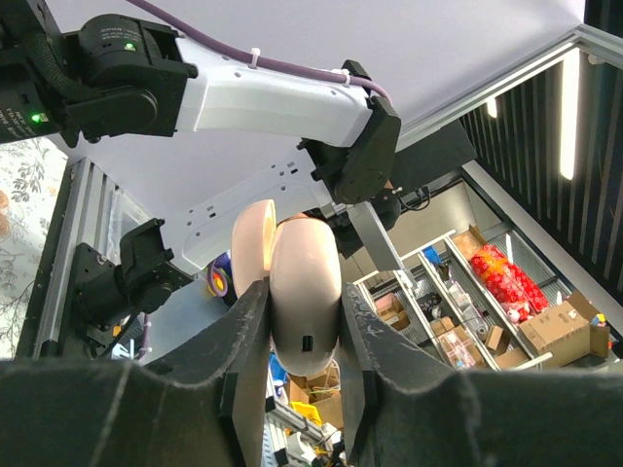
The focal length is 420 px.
**Question:** Say whether the spot at pixel (563, 232) sits closer to the lens than the spot at pixel (356, 57) does. Answer yes or no.
**Answer:** No.

**Question:** Camera-to-spot at pixel (523, 111) range? A rough figure will do.
**Answer:** ~384 cm.

**Question:** Find the depth of the spot at pixel (479, 443). A rough figure will do.
**Answer:** ~3 cm.

**Question:** Can you tell how far the spot at pixel (7, 110) is from the camera? A rough figure will do.
**Answer:** ~27 cm.

